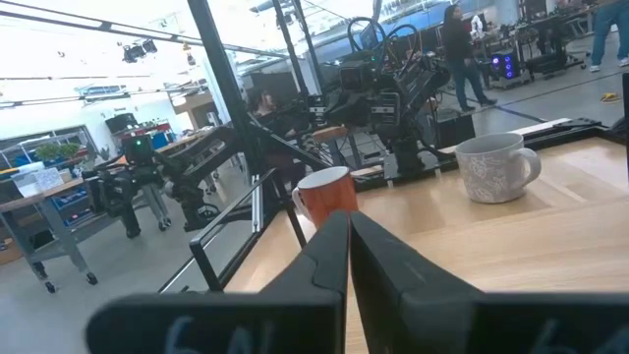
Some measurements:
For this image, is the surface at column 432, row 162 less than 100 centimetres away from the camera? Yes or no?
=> yes
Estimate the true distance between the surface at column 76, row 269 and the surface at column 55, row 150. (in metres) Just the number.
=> 1.462
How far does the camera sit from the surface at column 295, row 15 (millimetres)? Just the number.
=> 4249
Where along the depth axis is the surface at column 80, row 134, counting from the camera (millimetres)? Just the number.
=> 4669
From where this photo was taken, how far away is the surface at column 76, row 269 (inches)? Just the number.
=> 152.0
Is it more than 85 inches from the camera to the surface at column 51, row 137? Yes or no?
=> yes
